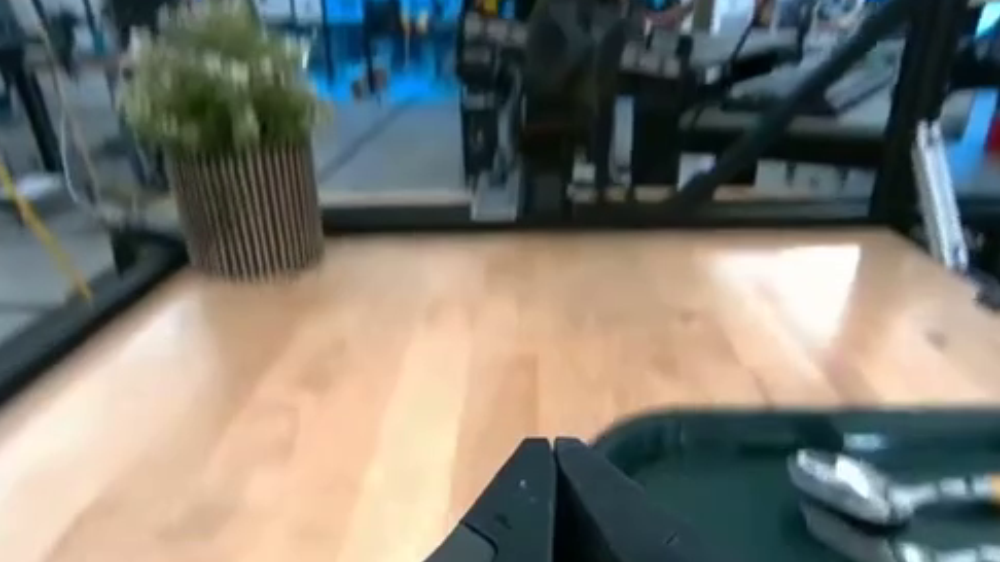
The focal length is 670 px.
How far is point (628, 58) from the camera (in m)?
0.52
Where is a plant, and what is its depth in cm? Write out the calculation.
Position in the image: (219, 97)
Edge pixels: (122, 89), (303, 62)
Span in the image = sqrt((303 - 122)^2 + (89 - 62)^2) = 183 px
Physical span: about 15.3 cm
Distance from the camera = focal length * physical span / span in the image = 670 * 15.3 / 183 = 56.0 cm
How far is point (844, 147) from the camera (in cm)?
85.9
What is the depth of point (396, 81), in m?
4.54
